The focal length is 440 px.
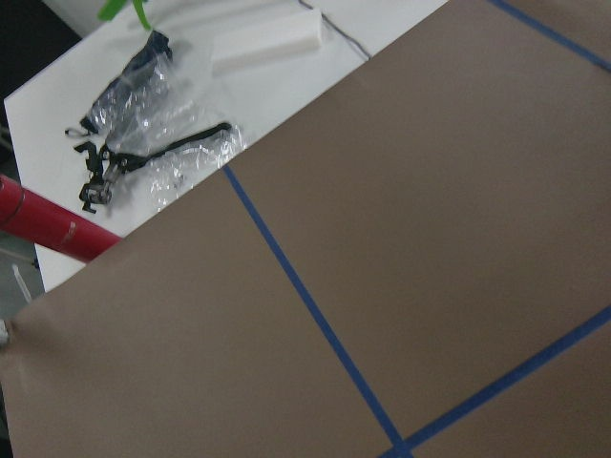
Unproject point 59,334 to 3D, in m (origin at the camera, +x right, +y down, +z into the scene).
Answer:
(-0.329, 0.137, 0.591)

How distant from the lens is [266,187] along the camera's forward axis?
1.865ft

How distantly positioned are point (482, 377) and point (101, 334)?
0.451m

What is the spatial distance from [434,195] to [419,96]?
0.452 ft

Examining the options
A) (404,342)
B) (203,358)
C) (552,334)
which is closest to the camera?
(552,334)

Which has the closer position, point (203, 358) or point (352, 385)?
point (352, 385)

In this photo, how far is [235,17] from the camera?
36.41 inches

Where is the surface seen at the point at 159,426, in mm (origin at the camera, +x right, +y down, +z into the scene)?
(-160, 214, 485)

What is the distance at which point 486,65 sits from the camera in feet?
1.707

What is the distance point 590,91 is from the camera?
46.0cm

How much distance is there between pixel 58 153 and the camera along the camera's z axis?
88.2 cm

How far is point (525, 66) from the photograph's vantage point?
0.500 meters

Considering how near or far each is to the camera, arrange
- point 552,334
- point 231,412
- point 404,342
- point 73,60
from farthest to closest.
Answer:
point 73,60
point 231,412
point 404,342
point 552,334

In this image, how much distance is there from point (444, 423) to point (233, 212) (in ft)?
1.120

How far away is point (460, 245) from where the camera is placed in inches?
17.52

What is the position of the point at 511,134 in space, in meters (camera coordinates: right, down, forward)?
(0.219, -0.104, 0.474)

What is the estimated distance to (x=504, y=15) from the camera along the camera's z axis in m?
0.539

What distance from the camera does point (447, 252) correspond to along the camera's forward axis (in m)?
0.447

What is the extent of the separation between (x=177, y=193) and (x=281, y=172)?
10.45 inches

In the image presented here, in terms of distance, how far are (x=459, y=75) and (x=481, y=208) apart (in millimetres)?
179

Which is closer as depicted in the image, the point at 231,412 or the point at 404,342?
the point at 404,342

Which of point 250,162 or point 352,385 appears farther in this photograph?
point 250,162

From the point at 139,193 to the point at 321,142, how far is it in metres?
0.384
